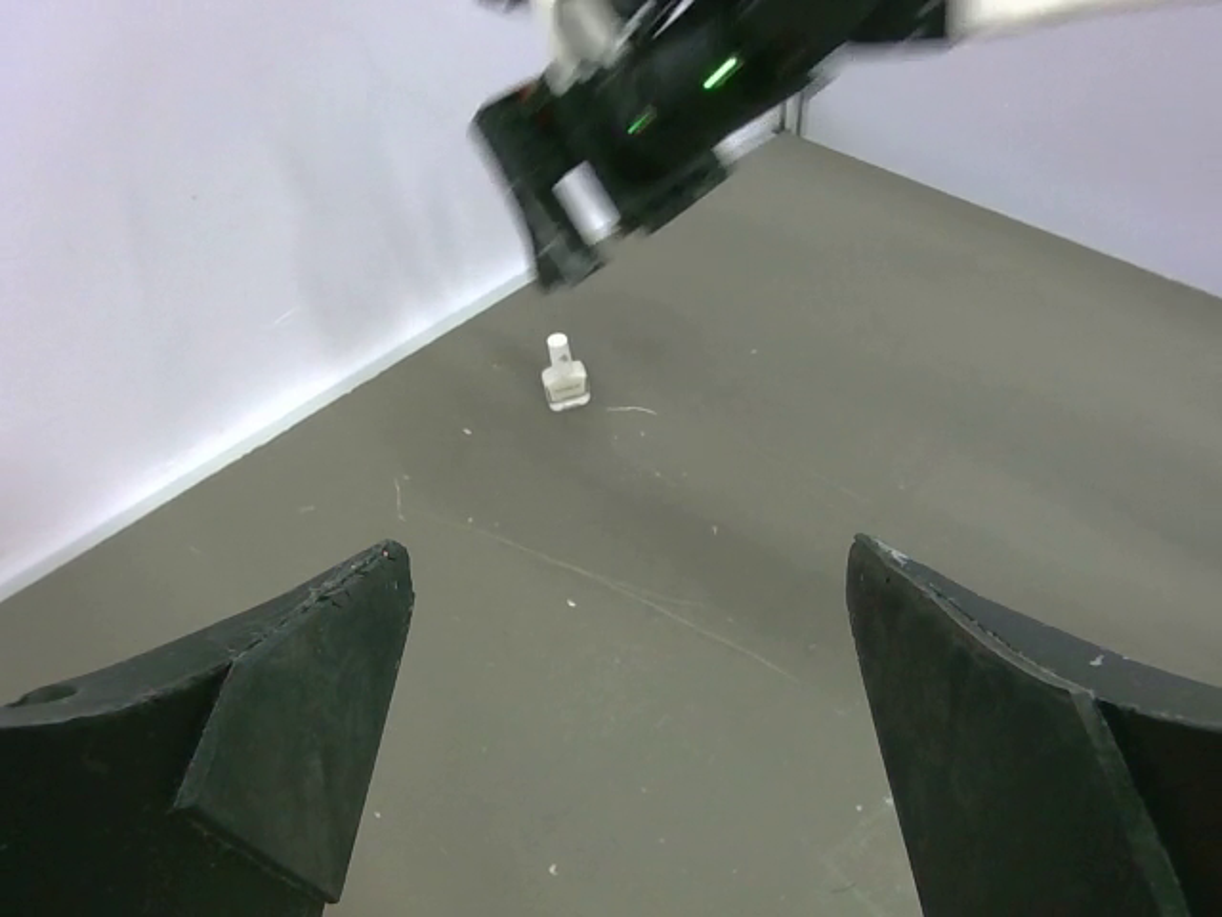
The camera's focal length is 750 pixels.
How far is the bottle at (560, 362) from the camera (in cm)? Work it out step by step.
Real size ≈ 6.4 cm
Edge pixels: (553, 333), (571, 407)
Size in the image = √((571 - 553)² + (407 - 333)²) = 76 px
Depth = focal length × real size / size in the image = 750 × 6.4 / 76 = 63.2 cm
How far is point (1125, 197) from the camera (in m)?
0.67
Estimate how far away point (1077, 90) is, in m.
0.65
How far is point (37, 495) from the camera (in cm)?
55.0
